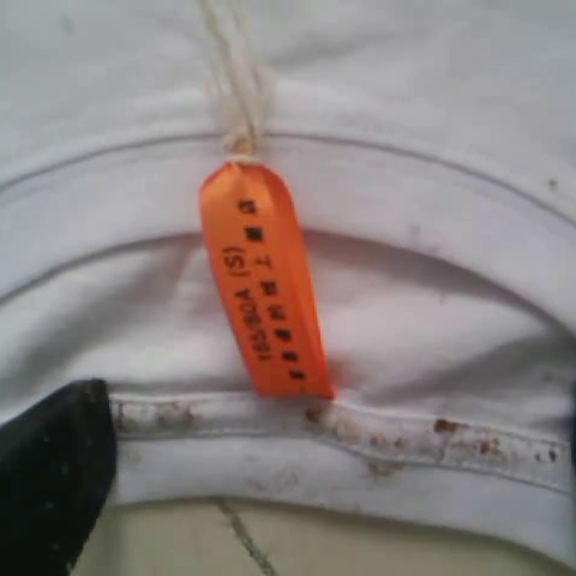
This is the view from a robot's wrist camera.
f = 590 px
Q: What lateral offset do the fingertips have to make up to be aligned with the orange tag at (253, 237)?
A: About 1.5 cm to the left, I think.
